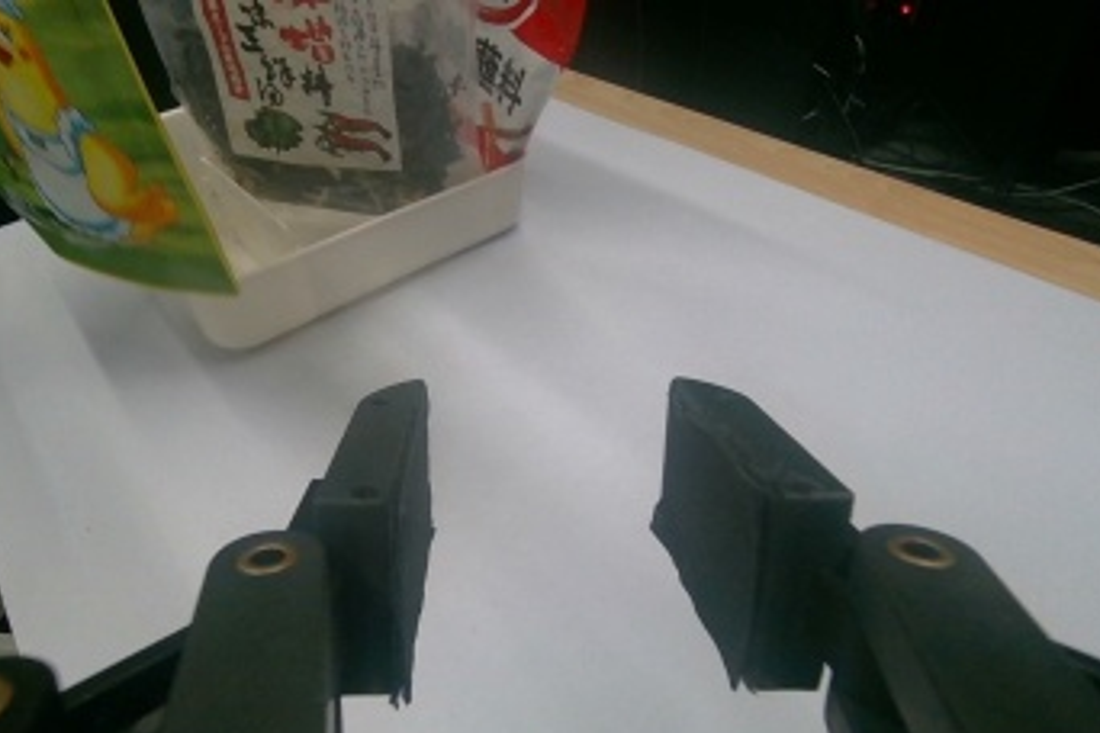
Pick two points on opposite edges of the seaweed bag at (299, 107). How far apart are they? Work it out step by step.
Real size ≈ 16.1 cm
Opposite edges: (188, 107), (467, 107)
Size in the image = 467 − 188 = 279 px
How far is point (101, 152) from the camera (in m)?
0.222
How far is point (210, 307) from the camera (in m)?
0.360
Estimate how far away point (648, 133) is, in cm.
55.7
